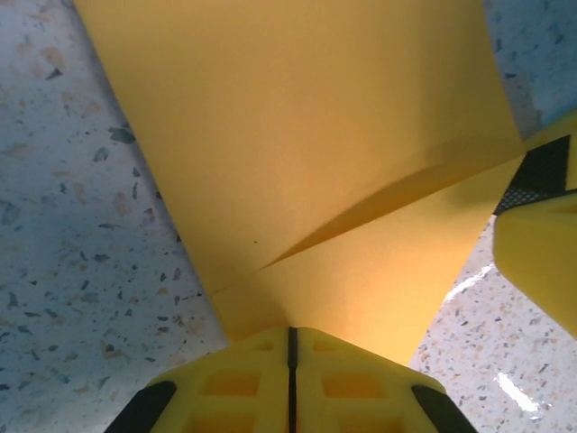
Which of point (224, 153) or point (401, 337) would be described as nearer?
point (224, 153)

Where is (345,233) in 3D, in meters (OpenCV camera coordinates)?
(0.015, 0.005, 0.094)

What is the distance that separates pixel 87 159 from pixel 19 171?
1.3cm

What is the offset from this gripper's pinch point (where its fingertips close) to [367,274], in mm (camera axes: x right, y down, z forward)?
(21, -18, 5)

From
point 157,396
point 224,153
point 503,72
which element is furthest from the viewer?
point 503,72

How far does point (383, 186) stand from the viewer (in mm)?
95

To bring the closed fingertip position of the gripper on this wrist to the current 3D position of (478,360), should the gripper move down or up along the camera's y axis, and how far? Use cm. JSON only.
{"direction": "down", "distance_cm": 2.2}

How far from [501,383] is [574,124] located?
0.11 m

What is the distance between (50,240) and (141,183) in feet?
0.07

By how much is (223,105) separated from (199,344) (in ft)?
0.20

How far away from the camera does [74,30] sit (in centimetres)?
6.7

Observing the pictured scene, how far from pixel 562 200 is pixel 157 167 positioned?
85 mm

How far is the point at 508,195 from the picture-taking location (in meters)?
0.10

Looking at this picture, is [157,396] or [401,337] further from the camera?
[401,337]

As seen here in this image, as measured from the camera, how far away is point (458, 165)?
0.324 feet

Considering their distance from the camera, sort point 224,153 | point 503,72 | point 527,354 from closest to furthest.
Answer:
point 224,153
point 503,72
point 527,354

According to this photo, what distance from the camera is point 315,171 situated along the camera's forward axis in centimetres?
8.9

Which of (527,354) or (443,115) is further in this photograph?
(527,354)

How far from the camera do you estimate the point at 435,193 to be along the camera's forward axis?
0.10 m

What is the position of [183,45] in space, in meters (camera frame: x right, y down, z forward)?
(-0.022, -0.036, 0.073)

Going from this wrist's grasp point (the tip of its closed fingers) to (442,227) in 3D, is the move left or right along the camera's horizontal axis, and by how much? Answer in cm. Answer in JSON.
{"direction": "right", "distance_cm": 4.3}

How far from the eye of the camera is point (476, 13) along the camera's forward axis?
9.3 centimetres

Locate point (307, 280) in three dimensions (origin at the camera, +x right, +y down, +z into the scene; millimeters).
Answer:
(5, 17, 94)

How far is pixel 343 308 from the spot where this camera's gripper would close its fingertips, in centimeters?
1.7

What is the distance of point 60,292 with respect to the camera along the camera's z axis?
78 mm

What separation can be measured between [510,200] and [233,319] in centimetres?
8.7

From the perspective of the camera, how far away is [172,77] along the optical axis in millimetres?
74
